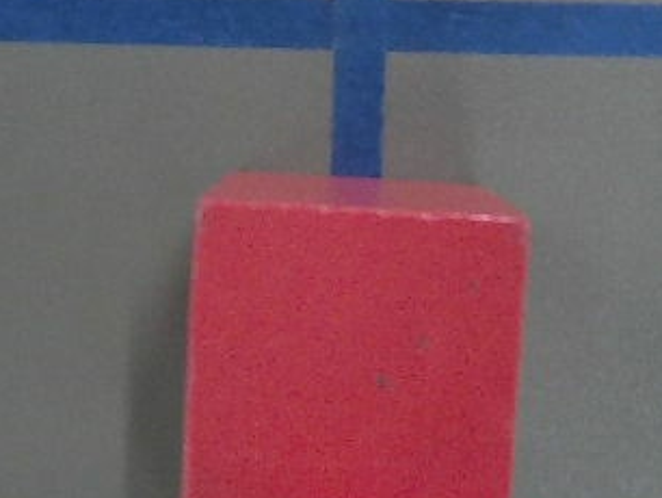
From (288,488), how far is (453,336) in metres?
0.03

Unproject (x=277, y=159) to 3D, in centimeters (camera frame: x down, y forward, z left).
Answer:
(-1.8, 19.4, 1.0)

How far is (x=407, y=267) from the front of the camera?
148 millimetres

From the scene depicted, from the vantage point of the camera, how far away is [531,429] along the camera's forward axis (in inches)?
7.99

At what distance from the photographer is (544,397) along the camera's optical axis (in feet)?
0.66

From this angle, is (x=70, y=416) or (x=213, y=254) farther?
(x=70, y=416)

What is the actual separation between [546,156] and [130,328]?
0.291 feet

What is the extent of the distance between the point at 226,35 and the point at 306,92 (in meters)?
0.02

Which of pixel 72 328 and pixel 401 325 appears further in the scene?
pixel 72 328

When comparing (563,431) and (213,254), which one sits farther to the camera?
(563,431)

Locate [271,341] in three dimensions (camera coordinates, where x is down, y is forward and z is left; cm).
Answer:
(1.4, 15.0, 0.9)

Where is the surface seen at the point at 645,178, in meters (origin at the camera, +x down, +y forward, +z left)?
(-0.014, 0.195, -0.061)

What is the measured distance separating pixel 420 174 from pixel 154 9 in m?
0.06

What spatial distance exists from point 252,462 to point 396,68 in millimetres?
81

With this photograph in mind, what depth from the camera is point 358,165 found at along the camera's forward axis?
0.20 metres

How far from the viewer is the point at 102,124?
0.19 m

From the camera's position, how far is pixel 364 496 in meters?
0.15

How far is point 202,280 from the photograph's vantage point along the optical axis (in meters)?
0.15

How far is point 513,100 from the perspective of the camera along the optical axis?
19.2 centimetres

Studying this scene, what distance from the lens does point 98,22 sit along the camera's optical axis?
7.49 inches

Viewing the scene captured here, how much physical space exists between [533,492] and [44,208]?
0.11 m
